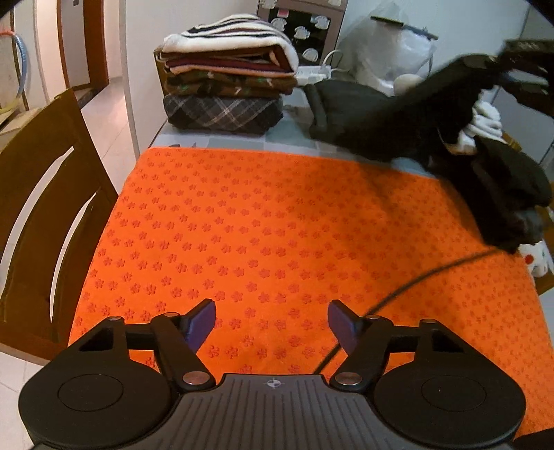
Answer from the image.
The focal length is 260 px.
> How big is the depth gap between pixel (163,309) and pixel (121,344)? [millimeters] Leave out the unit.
167
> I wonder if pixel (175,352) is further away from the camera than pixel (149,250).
Nope
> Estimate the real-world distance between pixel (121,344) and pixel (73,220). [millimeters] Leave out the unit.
452
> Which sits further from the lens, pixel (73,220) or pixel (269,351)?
pixel (73,220)
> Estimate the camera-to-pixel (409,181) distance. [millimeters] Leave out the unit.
443
